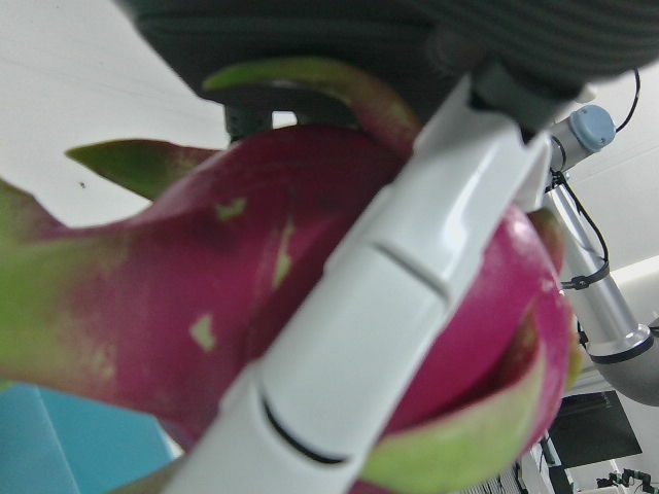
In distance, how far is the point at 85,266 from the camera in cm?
8.5

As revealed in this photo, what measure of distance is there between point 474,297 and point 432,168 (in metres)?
0.024

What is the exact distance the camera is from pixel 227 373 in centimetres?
7.9

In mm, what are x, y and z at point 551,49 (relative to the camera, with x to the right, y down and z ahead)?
(29, -26, 62)

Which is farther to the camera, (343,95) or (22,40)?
(22,40)

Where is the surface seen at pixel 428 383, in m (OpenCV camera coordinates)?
(0.016, 0.023, 0.080)

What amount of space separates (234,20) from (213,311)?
0.157 ft

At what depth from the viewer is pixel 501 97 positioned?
0.069m

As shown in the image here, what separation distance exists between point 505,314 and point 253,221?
4.6 cm

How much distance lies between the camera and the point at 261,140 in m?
0.094

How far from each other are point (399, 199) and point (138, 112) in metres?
0.425

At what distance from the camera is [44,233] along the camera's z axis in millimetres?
93

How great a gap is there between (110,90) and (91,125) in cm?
3.8

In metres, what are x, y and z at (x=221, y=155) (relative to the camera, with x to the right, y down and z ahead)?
(-0.022, -0.018, 0.095)

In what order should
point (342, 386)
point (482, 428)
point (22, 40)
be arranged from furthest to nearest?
point (22, 40), point (482, 428), point (342, 386)

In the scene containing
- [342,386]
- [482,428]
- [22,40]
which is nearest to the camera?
[342,386]

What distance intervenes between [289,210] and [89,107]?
38.4cm

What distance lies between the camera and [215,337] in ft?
0.256

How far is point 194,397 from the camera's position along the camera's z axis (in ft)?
0.264

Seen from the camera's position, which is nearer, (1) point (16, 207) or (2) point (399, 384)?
(2) point (399, 384)

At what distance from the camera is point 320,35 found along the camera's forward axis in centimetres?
7.8

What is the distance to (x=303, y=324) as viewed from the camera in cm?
6.5
